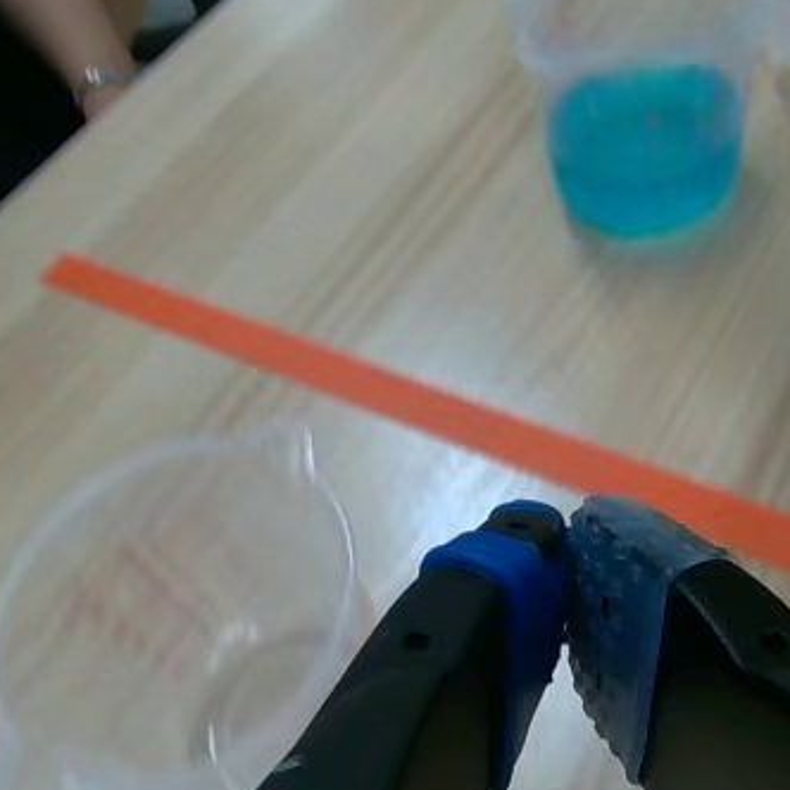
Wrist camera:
**Question:** For the liquid to end up horizontally centred in the image, which way sideways does it need to move?
**Answer:** left

**Question:** Is the liquid thinner than 0.2 m across? True or false?
**Answer:** true

